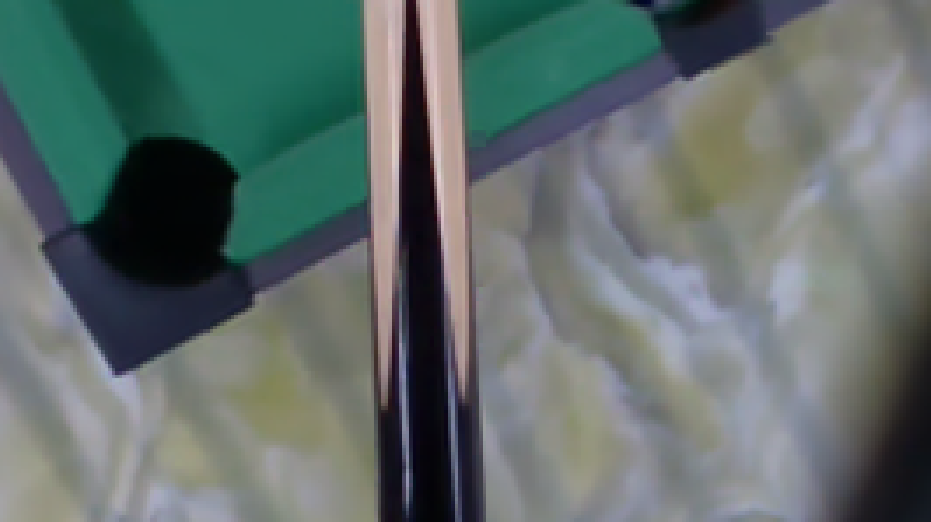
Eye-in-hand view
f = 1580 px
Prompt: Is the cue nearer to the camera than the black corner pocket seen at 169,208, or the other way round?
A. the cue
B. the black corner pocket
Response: A. the cue

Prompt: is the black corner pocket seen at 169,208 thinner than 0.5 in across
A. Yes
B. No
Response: B. No

